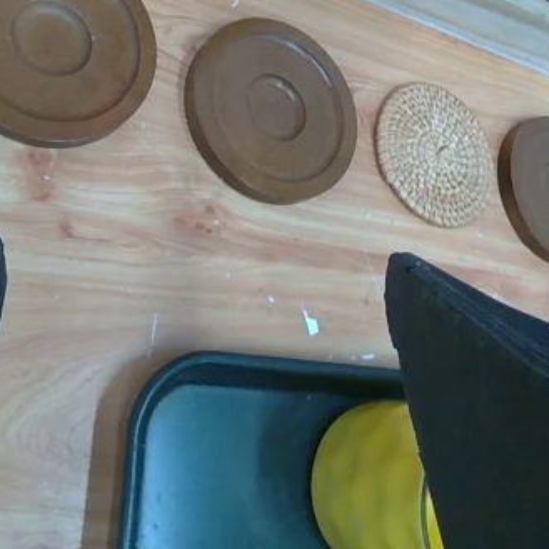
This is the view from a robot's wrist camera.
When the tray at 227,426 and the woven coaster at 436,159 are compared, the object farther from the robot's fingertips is the woven coaster.
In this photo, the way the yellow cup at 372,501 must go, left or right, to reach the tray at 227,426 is left.
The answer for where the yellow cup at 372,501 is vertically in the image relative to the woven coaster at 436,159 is down.
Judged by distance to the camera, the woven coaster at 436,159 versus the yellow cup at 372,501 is farther.
